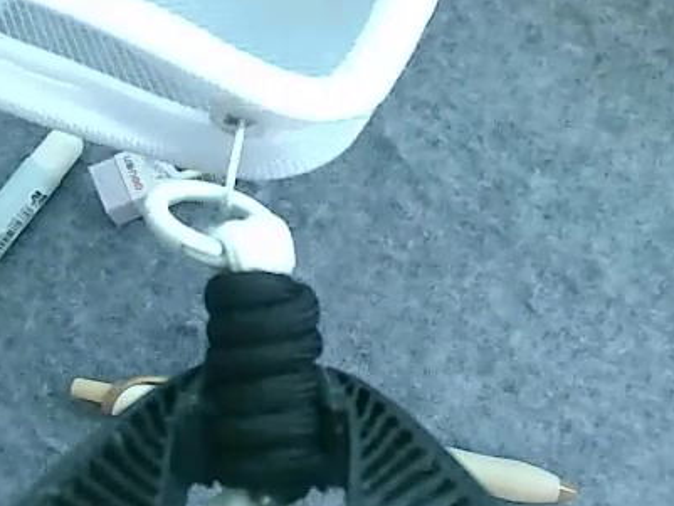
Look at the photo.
Point 368,143 appears at a camera distance of 9.6 inches.
Point 414,266 sits 9.3 inches from the camera.
Point 115,264 lies at roughly 9.1 inches from the camera.
The Euclidean distance from point 138,158 to point 414,266 measures 3.5 inches.
Point 138,158 has a depth from the camera of 8.8 inches.
